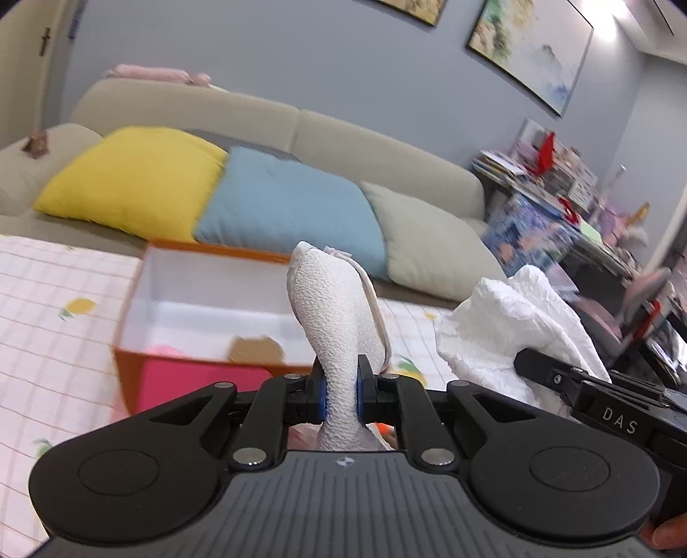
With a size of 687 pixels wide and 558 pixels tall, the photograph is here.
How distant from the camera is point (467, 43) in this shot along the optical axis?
1.158 metres

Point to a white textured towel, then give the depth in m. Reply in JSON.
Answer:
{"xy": [333, 318], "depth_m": 0.134}

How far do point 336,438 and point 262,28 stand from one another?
1503mm

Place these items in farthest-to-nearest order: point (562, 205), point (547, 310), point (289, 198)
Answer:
point (562, 205)
point (289, 198)
point (547, 310)

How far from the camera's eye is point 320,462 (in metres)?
0.059

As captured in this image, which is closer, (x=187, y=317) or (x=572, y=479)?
(x=572, y=479)

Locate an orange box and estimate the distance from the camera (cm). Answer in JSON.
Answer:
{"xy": [206, 301], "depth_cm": 47.4}

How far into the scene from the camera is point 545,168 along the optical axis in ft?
4.733

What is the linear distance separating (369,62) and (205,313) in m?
1.313

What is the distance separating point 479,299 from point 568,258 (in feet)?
6.299

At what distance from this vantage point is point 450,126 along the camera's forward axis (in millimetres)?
1428

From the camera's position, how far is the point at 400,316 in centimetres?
66.2

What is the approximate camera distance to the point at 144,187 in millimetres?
534

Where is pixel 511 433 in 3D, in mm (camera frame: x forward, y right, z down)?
(63, 39, 34)

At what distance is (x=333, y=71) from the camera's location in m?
1.181

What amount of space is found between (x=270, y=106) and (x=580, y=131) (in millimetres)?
1925

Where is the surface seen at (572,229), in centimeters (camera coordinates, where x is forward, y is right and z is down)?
(105.3, 92.2, -23.3)

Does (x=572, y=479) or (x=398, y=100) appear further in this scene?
(x=398, y=100)

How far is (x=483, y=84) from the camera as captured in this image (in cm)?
130.5
